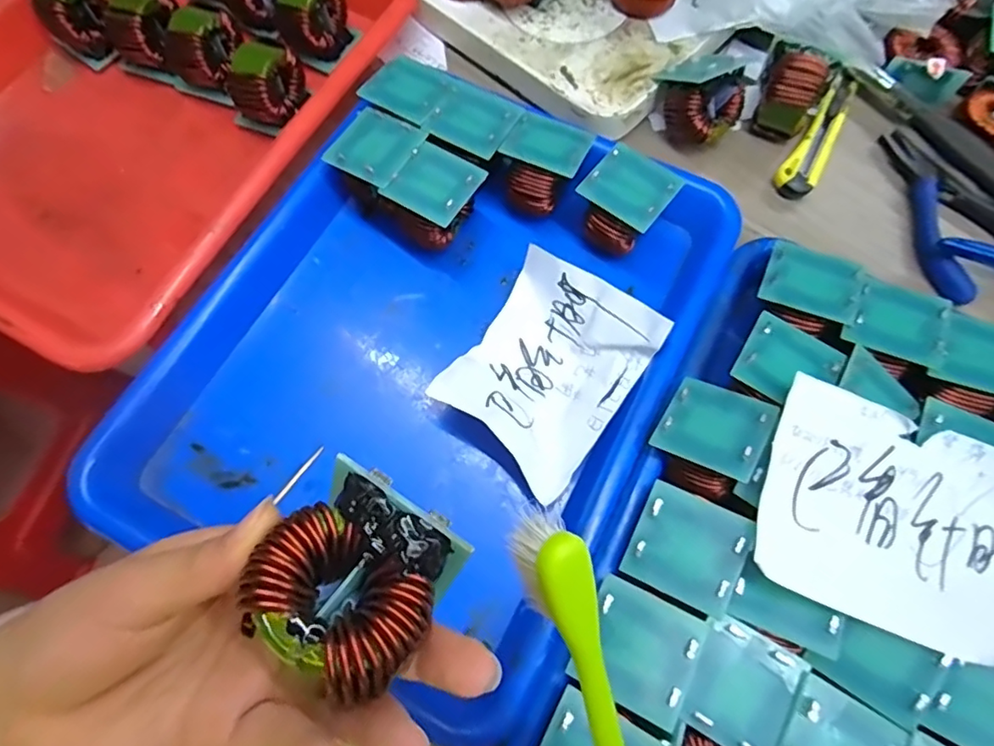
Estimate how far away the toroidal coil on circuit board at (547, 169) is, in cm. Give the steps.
Opposite edges: (565, 123), (514, 209)
True size across the line of sight ≈ 6.3 cm
Apparent size = √((565 − 514)² + (209 − 123)²) = 100 px
Focal length ≈ 570 px
Depth = focal length × true size ÷ apparent size = 570 × 6.3 ÷ 100 = 35.9 cm
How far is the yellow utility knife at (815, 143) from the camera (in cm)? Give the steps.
Opposite edges: (854, 80), (782, 197)
True size across the line of sight ≈ 9.4 cm
Apparent size = √((854 − 782)² + (197 − 80)²) = 137 px
Depth = focal length × true size ÷ apparent size = 570 × 9.4 ÷ 137 = 39.1 cm
